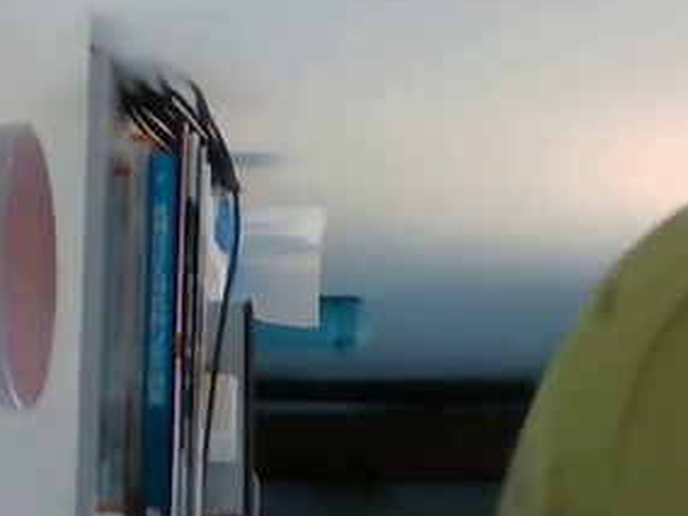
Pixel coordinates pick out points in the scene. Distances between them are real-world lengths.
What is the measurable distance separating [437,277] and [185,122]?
2.010 ft

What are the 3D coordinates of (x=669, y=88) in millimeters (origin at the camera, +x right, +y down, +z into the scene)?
(220, -115, 989)

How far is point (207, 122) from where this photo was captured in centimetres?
105.5

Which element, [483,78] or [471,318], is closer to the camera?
[483,78]

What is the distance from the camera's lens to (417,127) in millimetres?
1083

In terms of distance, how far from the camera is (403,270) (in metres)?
1.521

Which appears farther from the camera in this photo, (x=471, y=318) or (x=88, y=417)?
(x=471, y=318)

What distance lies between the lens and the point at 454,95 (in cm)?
101.8

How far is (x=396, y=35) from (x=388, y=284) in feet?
2.296

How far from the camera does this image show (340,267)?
1520 mm

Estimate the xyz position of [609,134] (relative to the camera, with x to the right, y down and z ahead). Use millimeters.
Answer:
(197, -92, 1085)

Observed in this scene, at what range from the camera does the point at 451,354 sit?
1.976 meters

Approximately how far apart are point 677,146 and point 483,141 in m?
0.145

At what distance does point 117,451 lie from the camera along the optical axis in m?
0.944

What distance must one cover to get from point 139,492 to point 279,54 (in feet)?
0.989

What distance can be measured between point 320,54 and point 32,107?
0.250 metres

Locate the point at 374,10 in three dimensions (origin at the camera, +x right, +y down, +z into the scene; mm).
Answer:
(18, -150, 882)

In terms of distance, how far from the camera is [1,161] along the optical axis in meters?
0.369

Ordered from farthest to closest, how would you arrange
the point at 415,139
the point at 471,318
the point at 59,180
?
1. the point at 471,318
2. the point at 415,139
3. the point at 59,180

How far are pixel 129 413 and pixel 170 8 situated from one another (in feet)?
0.862

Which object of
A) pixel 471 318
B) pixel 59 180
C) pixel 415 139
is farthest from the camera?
pixel 471 318

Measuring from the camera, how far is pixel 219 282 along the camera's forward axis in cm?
108.2

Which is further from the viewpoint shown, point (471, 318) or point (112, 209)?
point (471, 318)
